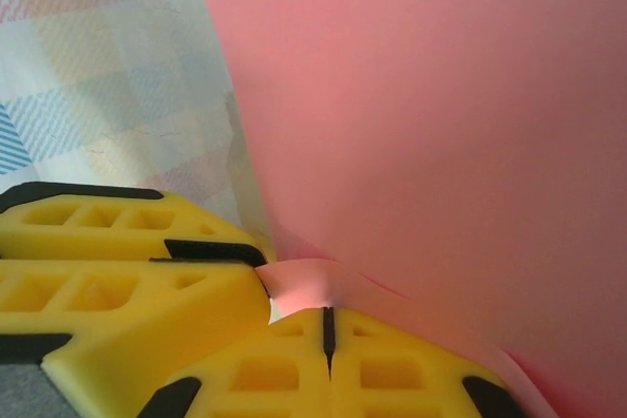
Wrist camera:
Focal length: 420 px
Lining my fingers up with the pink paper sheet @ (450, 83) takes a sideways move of 1.4 cm to the right.
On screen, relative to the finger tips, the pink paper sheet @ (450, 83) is higher.
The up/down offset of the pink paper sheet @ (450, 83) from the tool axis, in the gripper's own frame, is 6.1 cm up.
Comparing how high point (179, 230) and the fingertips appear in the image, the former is higher.
